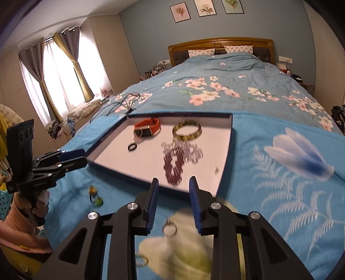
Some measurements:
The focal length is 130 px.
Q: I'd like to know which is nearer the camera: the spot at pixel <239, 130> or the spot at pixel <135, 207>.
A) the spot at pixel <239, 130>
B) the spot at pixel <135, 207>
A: B
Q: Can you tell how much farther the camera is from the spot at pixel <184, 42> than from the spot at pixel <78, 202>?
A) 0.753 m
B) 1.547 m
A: B
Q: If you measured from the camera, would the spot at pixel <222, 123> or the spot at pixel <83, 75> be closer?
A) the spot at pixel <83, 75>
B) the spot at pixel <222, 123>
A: B
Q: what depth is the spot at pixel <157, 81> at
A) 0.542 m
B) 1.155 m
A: B
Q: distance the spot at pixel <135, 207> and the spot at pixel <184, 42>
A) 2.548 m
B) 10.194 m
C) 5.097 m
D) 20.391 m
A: A
